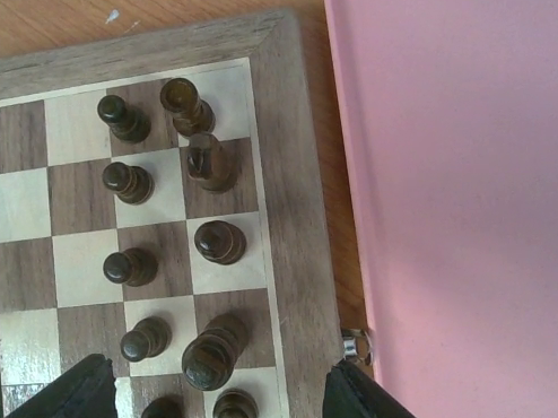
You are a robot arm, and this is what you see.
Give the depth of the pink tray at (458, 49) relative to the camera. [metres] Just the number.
0.192
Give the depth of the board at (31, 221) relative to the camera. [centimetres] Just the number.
19.2
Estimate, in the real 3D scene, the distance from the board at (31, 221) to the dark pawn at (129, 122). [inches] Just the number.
2.5
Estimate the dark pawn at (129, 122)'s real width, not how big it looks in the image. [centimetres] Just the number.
1.3
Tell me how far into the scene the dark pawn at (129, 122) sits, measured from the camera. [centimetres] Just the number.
17.1
